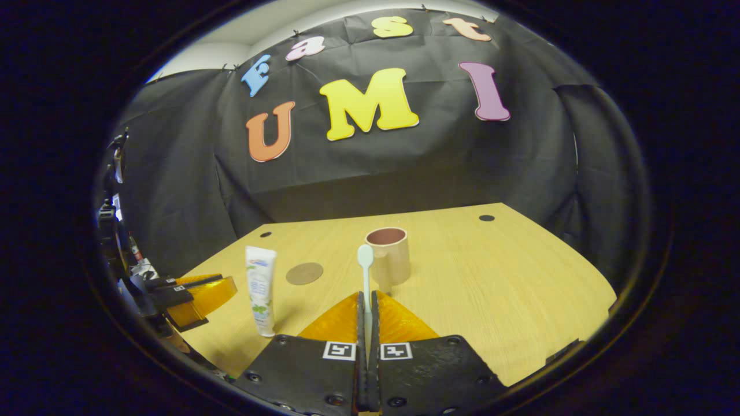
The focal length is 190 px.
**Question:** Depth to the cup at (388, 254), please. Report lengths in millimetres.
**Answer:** 293 millimetres

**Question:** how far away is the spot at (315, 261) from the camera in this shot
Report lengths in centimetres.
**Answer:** 44.7 centimetres

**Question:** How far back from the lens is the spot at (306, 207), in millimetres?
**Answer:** 751 millimetres

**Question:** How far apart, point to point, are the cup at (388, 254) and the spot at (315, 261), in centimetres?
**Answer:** 24.0 centimetres

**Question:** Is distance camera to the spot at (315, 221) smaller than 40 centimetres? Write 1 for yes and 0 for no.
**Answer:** 0

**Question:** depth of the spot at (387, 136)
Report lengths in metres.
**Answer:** 0.589 metres

